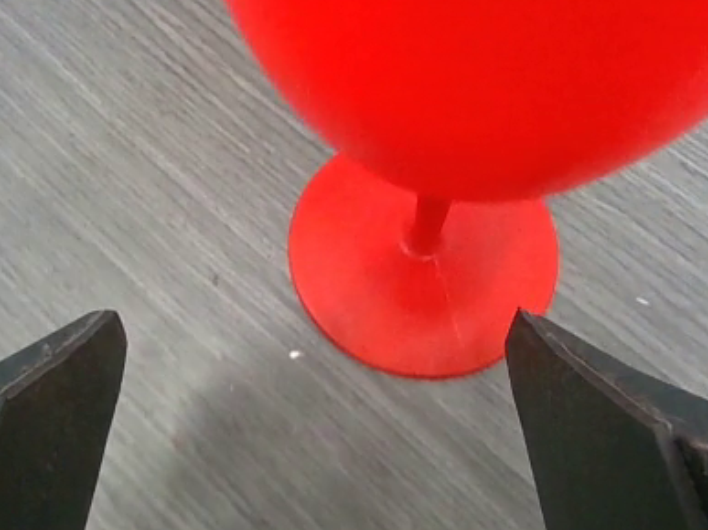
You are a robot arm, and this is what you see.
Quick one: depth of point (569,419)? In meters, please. ~0.117 meters
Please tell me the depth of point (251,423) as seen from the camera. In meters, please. ~0.182 meters
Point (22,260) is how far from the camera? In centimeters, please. ~19.7 centimeters
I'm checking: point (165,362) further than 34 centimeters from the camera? no
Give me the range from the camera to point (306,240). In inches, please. ~7.9 inches
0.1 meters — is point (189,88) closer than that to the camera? no
